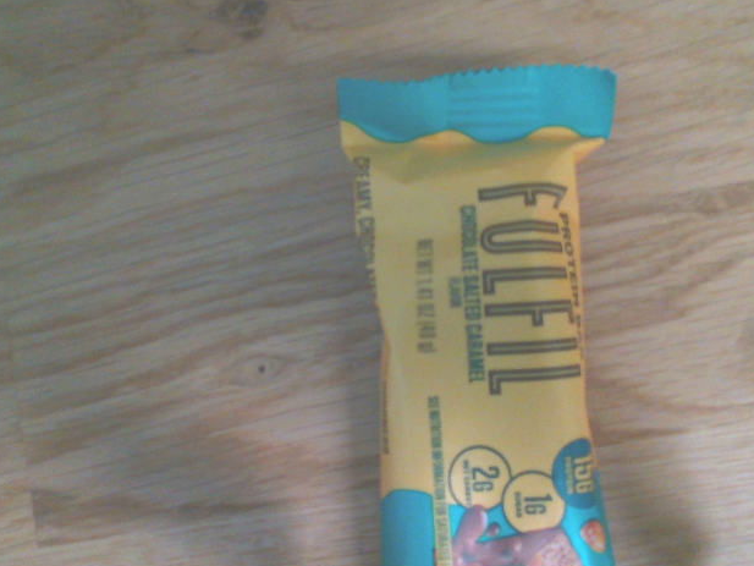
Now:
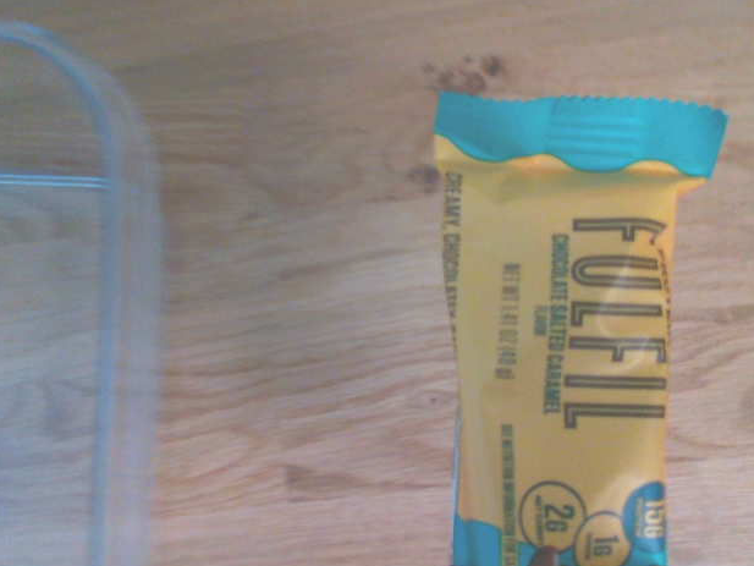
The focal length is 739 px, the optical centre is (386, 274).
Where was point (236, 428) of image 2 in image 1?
out of view
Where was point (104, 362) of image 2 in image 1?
out of view
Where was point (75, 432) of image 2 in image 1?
out of view
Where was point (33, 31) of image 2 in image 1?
out of view
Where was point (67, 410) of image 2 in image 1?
out of view
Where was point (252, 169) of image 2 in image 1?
out of view
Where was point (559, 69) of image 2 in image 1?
out of view
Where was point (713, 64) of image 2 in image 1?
out of view
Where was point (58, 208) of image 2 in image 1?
out of view
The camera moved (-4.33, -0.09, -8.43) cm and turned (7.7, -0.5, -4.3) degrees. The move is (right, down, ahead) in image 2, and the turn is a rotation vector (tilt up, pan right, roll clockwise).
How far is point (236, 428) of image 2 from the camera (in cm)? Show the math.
Match in image 1: out of view, so can't triangulate
Depth by eye ≈ 25.4 cm
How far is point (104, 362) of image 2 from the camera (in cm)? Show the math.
Match in image 1: out of view, so can't triangulate
Depth by eye ≈ 25.8 cm
